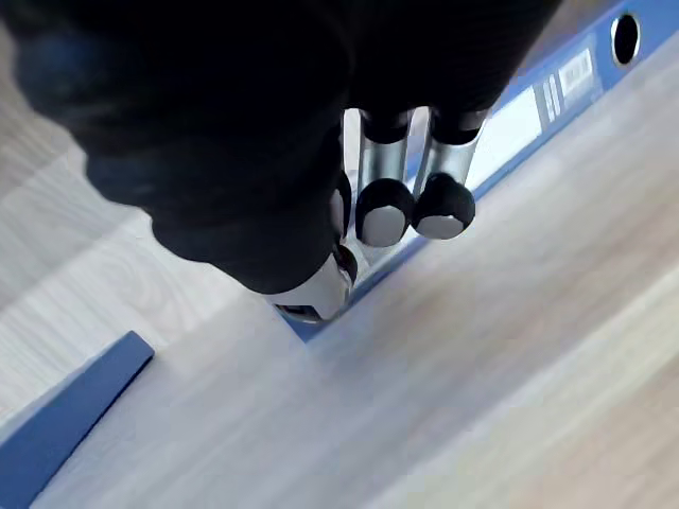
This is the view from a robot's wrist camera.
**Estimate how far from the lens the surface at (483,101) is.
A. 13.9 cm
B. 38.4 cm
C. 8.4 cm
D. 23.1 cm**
C.

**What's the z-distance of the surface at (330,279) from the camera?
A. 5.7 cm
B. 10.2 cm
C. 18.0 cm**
B.

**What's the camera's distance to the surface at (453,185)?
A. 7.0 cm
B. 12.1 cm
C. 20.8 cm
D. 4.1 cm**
B.

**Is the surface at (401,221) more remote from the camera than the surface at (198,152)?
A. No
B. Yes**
B.

